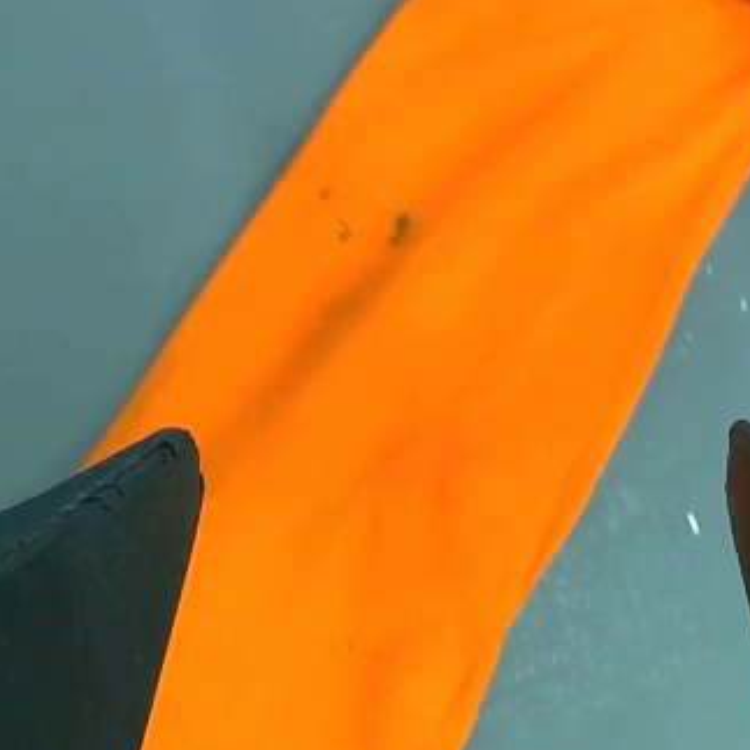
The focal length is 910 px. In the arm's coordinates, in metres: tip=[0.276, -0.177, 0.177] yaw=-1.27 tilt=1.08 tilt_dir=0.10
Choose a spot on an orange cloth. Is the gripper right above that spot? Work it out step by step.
Orange cloth: at (407, 370)
Where the gripper would land: (299, 468)
Offset right in the picture ≈ 0.035 m
Offset up in the picture ≈ 0.032 m
Picture right, in the arm's axes = (cos(yaw), sin(yaw)) = (cos(-1.27), sin(-1.27)) = (0.296, -0.955)
Picture up, in the arm's axes = (-sin(yaw), cos(yaw)) = (0.955, 0.296)
Move = offset right * picture right + offset up * picture up = 0.035 * (0.296, -0.955) + 0.032 * (0.955, 0.296) = (0.041, -0.024) m
Target = tip + move = (0.276, -0.177) + (0.041, -0.024) = (0.317, -0.201) m
Length of the move = sqrt(0.041^2 + (-0.024)^2) = 0.048 m
Lined up (within 0.02 m)? 0.048 >= 0.02, so no
